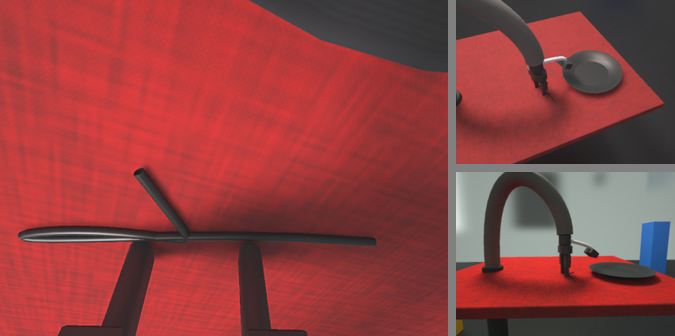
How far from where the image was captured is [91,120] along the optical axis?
0.272 feet

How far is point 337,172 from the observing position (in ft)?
0.318

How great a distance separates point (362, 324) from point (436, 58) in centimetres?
19.7

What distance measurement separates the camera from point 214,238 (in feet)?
0.375

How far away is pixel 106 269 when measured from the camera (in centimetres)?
13.6

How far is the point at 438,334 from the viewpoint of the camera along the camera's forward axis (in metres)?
0.195

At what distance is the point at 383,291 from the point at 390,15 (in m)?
0.162

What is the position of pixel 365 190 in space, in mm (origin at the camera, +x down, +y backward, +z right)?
(9, -103, 56)

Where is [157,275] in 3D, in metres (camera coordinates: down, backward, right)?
(0.059, -0.140, -0.036)

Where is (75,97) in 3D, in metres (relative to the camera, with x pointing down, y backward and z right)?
(-0.021, -0.078, -0.045)

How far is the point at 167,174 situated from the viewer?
0.097 m

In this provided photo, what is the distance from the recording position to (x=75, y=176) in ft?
0.318

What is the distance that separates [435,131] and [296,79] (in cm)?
5.3

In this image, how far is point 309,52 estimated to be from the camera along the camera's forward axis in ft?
0.233

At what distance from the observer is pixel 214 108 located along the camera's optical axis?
8.1 cm
